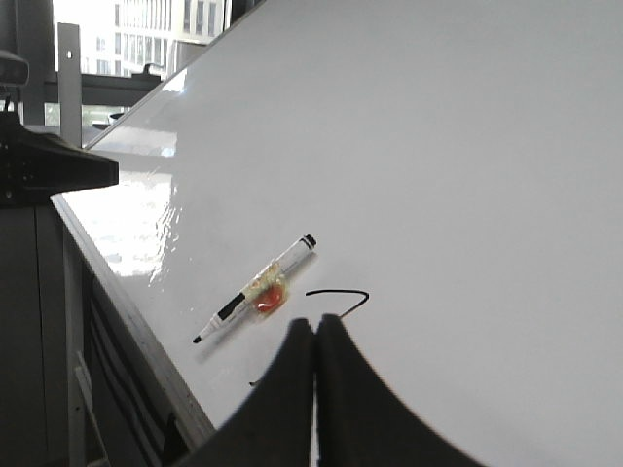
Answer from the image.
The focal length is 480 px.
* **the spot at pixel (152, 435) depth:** 63cm
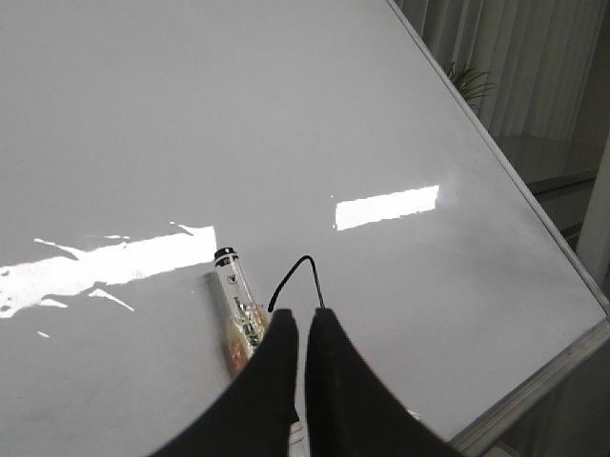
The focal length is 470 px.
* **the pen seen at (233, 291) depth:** 28cm
